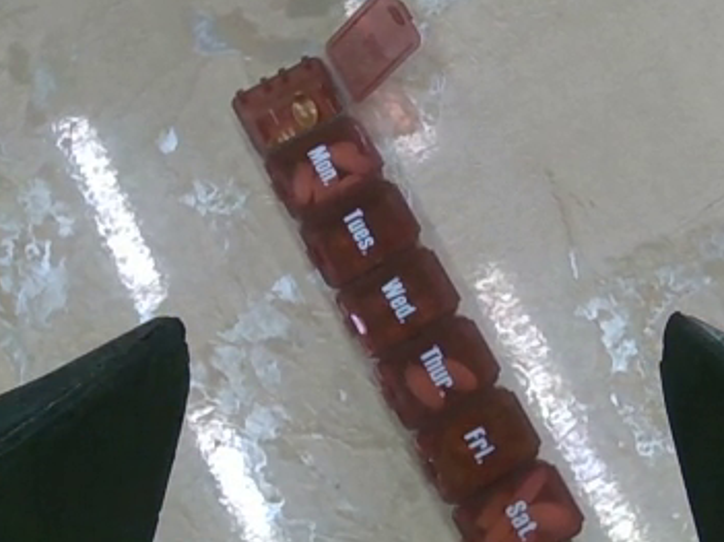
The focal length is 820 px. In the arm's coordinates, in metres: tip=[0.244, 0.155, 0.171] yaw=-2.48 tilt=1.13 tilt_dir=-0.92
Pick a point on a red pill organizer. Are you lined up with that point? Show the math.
Red pill organizer: at (436, 367)
Where the gripper would land, going straight down: (425, 386)
Error right in the picture: about 0.004 m
Error up in the picture: about 0.006 m
Picture right, in the arm's axes = (cos(yaw), sin(yaw)) = (cos(-2.48), sin(-2.48)) = (-0.789, -0.614)
Picture up, in the arm's axes = (-sin(yaw), cos(yaw)) = (0.614, -0.789)
Move = error right * picture right + error up * picture up = 0.004 * (-0.789, -0.614) + 0.006 * (0.614, -0.789) = (0.001, -0.007) m
New position = tip + move = (0.244, 0.155) + (0.001, -0.007) = (0.245, 0.148) m
Distance to move = sqrt(0.001^2 + (-0.007)^2) = 0.007 m
Lined up (within 0.02 m)? 0.007 < 0.02, so yes
